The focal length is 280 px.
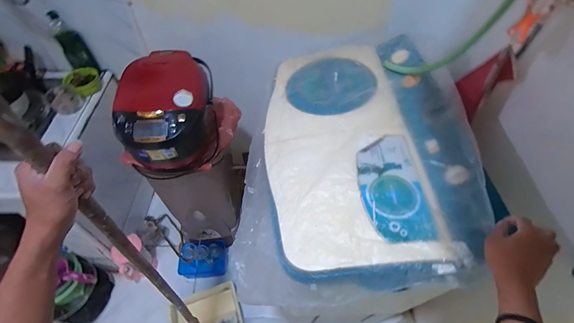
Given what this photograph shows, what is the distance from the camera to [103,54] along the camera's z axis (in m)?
1.231

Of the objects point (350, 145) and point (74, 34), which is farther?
point (74, 34)

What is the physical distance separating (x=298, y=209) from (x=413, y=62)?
23.10 inches

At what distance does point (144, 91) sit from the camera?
0.863 meters

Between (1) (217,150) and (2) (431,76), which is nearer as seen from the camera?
(2) (431,76)

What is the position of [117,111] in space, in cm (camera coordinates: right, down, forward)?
(-47.6, -14.1, 80.1)

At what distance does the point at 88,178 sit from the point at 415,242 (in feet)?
1.885

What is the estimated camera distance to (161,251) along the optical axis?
1.409m

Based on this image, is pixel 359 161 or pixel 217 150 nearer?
pixel 359 161

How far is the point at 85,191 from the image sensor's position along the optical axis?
0.387 meters

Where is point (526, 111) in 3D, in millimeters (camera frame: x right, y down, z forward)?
(584, -121, 696)

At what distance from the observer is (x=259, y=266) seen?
646mm

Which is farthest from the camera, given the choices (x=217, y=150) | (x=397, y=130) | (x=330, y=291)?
(x=217, y=150)

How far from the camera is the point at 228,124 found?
1.059 m

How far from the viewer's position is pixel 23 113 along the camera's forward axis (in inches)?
42.33

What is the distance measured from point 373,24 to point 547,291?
97.5 centimetres

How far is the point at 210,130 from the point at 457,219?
2.483 ft

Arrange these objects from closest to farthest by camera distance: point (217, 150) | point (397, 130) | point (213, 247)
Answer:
point (397, 130), point (217, 150), point (213, 247)

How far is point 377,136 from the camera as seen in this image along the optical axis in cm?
73.6

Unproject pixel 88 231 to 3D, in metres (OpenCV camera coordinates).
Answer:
(-0.786, 0.279, 1.131)

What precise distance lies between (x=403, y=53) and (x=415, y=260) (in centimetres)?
66.8

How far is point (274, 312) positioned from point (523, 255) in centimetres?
102.6

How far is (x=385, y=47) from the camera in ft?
3.178
